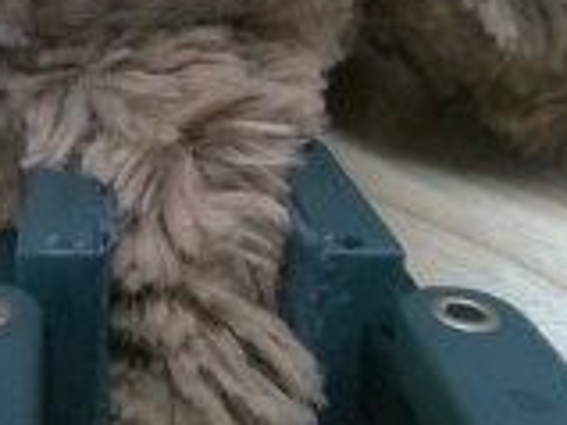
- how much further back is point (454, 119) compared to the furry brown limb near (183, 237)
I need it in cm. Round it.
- 10 cm.
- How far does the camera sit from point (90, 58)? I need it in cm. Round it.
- About 8 cm from the camera.
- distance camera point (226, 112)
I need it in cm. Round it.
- Roughly 9 cm from the viewpoint.
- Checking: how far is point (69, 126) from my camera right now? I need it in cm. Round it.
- Approximately 8 cm.
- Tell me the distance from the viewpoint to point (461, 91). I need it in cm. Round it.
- The camera is 17 cm from point (461, 91).
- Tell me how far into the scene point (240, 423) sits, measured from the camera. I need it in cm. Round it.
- About 8 cm.
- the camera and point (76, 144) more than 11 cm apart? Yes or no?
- no
